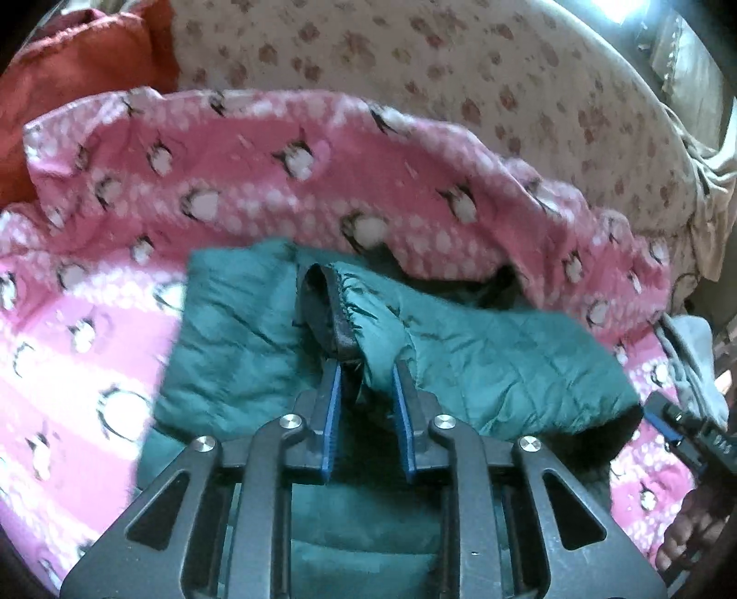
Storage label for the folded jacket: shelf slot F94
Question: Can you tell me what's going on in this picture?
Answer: A gripper is held over a green quilted garment lying on a pink patterned blanket, with another gripper partly visible at the right edge.

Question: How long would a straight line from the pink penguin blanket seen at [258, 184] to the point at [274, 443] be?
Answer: 27.7 cm

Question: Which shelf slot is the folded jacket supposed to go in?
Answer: The folded jacket should go in shelf slot F94.

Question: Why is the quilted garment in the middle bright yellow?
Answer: It isn't yellow; the quilted garment is dark green.

